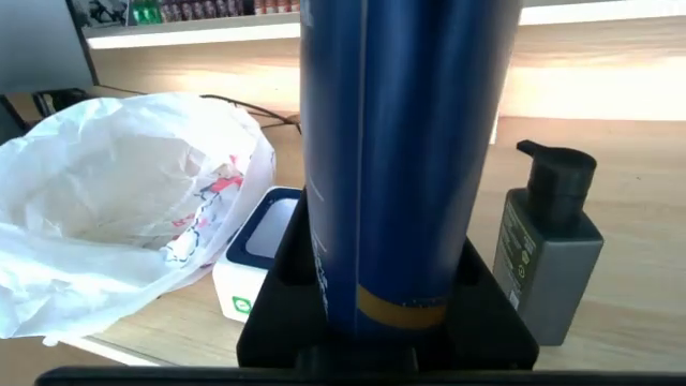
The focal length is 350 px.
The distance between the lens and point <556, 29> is 0.420 metres.
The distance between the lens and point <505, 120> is 0.516 metres.
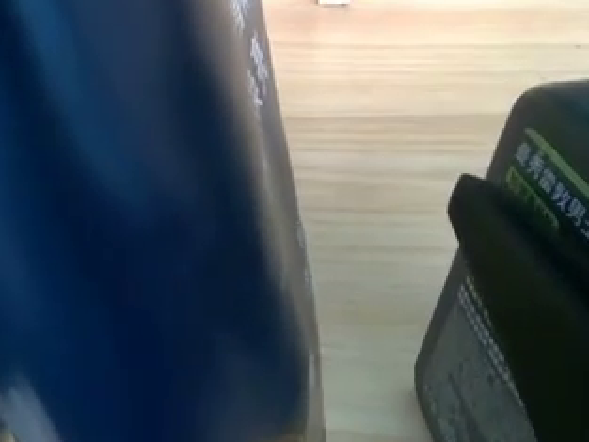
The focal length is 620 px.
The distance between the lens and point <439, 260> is 0.272 metres.
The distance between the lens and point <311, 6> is 0.379 metres.
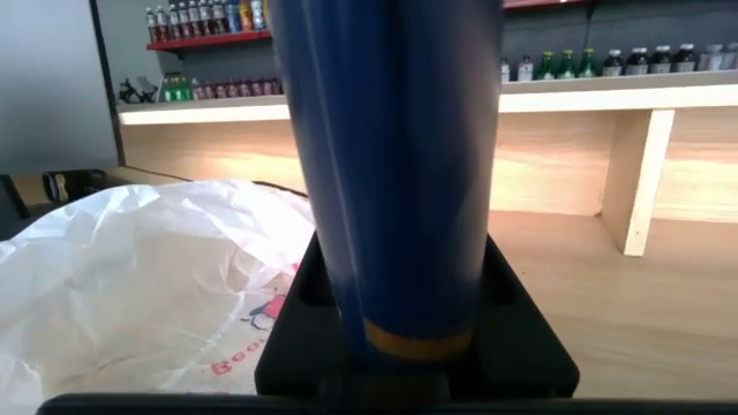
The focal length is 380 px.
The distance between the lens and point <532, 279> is 0.372 metres.
